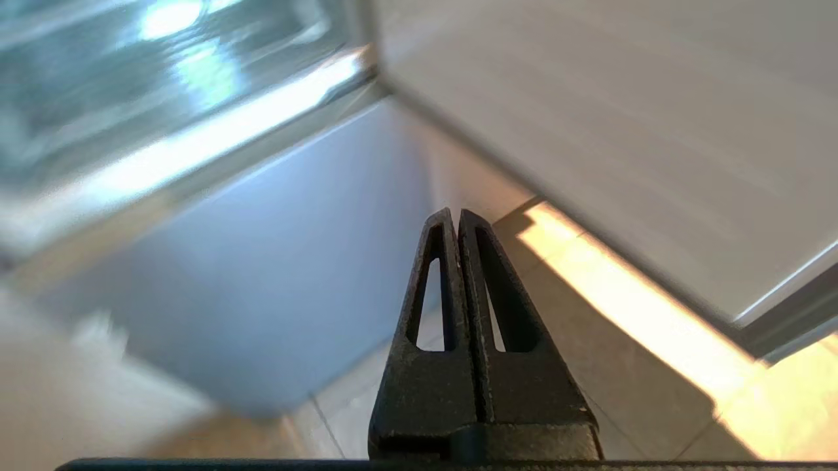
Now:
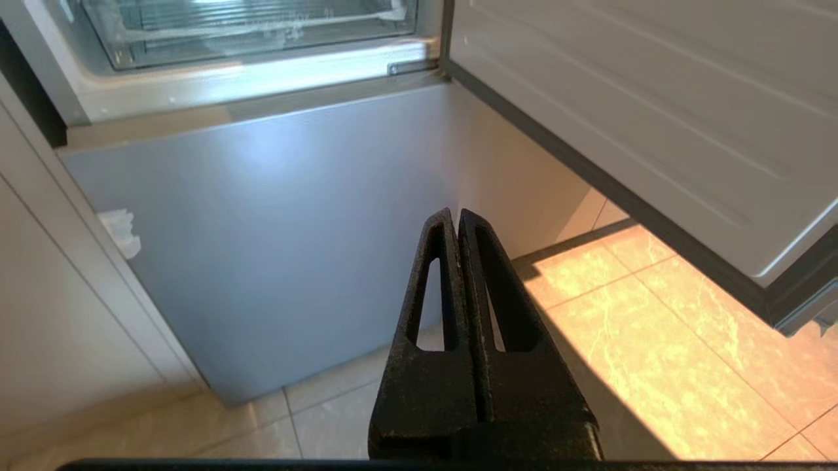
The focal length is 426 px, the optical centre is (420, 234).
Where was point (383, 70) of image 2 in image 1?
[320, 100]
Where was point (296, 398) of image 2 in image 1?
[325, 401]
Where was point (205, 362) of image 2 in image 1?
[227, 398]
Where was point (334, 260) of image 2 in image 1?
[323, 285]
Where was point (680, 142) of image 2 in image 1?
[641, 182]
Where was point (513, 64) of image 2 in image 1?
[453, 86]
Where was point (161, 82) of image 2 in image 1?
[88, 186]
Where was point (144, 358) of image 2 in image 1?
[170, 408]
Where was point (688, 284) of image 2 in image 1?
hidden
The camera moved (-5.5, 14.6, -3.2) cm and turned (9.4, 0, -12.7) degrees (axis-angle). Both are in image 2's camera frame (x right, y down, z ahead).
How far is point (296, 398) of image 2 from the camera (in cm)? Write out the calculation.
Same point in image 1: (325, 401)
Lens distortion: small
Without the rotation = (325, 401) rotated by (-9.4, 0, 12.7) degrees = (272, 459)
Disparity in y = 459 - 398 = 61 px
Pixels from centre = 459 - 234 = 225 px
Depth = (focal length × move down - pixels from centre × move ahead) / disparity = (426 × 14.6 - 225 × (-3.2)) / 61 = (6219.6 - (-720)) / 61 = 6939.6 / 61 = 113.8 cm
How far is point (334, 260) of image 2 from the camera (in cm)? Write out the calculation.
Same point in image 1: (323, 285)
Lens distortion: small
Without the rotation = (323, 285) rotated by (-9.4, 0, 12.7) degrees = (303, 334)
Disparity in y = 334 - 260 = 74 px
Pixels from centre = 334 - 234 = 100 px
Depth = (focal length × move down - pixels from centre × move ahead) / disparity = (426 × 14.6 - 100 × (-3.2)) / 74 = (6219.6 - (-320)) / 74 = 6539.6 / 74 = 88.4 cm
